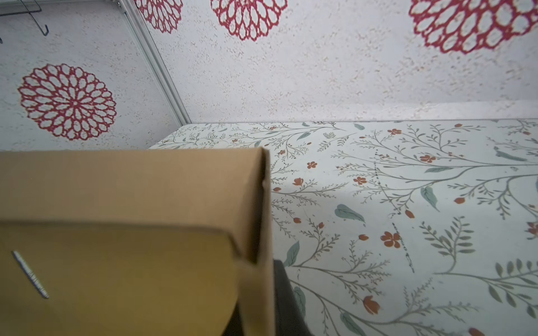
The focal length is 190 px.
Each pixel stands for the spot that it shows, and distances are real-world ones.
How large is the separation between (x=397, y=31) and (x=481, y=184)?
0.25m

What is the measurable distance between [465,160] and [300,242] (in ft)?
0.73

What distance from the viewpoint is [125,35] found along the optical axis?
54.7 centimetres

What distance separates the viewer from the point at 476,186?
7.79 inches

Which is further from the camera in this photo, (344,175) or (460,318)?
(344,175)

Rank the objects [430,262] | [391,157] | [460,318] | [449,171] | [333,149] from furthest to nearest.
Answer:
[333,149], [391,157], [449,171], [430,262], [460,318]

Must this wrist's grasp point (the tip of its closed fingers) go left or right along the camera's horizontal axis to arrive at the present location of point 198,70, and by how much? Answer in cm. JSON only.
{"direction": "left", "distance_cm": 20.2}

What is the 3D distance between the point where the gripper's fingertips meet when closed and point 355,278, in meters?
0.11

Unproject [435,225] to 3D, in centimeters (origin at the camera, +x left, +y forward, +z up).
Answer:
(-16.0, 17.9, -5.5)

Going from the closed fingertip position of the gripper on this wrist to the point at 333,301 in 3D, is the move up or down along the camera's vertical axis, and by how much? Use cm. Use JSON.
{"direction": "down", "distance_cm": 5.4}

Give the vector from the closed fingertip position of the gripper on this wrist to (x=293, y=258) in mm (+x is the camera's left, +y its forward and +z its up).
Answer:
(-26, 95, -38)

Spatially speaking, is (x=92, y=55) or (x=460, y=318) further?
(x=92, y=55)

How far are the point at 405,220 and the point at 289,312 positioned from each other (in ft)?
0.60

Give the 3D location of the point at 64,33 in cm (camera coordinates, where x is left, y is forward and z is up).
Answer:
(48.4, 44.9, 29.3)

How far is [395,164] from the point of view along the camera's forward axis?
0.828 ft

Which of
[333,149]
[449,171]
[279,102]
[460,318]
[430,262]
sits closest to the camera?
[460,318]

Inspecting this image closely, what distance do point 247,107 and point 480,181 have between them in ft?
1.57

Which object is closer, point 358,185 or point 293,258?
point 293,258

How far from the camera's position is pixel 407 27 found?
11.76 inches

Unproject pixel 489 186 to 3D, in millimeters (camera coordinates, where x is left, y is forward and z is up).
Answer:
(-231, 195, -21)

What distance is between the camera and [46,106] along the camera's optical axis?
0.44m

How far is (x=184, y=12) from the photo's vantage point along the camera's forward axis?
1.550 ft

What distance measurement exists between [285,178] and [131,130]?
0.55 meters

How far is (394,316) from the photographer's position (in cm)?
13.7

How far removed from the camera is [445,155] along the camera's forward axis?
242mm

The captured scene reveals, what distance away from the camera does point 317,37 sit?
0.36 meters

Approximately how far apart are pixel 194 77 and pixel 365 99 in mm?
484
